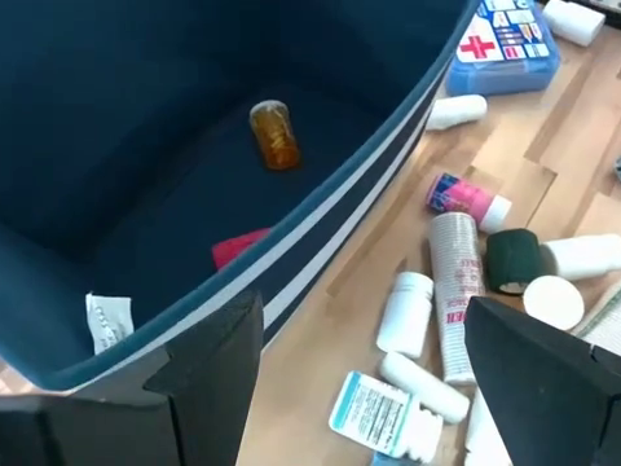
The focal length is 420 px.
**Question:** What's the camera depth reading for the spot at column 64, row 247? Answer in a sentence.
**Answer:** Looking through the camera, the spot at column 64, row 247 is about 410 millimetres away.

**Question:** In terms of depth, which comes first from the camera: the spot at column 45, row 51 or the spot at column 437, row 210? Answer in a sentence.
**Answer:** Of the two, the spot at column 45, row 51 and the spot at column 437, row 210, the one nearest the camera is the spot at column 45, row 51.

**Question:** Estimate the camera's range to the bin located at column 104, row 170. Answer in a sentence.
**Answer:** The camera is separated from the bin located at column 104, row 170 by 413 millimetres.

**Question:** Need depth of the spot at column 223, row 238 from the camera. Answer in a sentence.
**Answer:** The spot at column 223, row 238 is at a depth of 448 millimetres.

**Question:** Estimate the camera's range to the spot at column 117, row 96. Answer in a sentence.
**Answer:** In this image, the depth of the spot at column 117, row 96 is roughly 393 millimetres.

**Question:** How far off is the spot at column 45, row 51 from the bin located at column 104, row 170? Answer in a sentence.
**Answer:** In the real scene, the bin located at column 104, row 170 and the spot at column 45, row 51 are separated by 114 millimetres, point to point.

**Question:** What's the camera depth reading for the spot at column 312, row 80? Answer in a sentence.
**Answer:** The distance between the lens and the spot at column 312, row 80 is 515 millimetres.

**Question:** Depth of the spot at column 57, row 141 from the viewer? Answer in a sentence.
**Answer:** Looking through the camera, the spot at column 57, row 141 is about 365 millimetres away.

